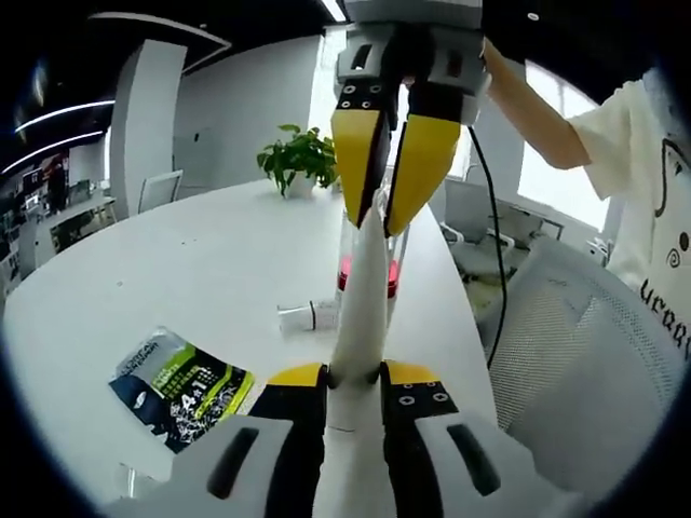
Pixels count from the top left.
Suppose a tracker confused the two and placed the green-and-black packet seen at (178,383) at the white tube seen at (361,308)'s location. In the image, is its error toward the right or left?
Right

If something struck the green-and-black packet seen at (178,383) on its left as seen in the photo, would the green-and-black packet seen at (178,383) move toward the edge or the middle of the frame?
The middle

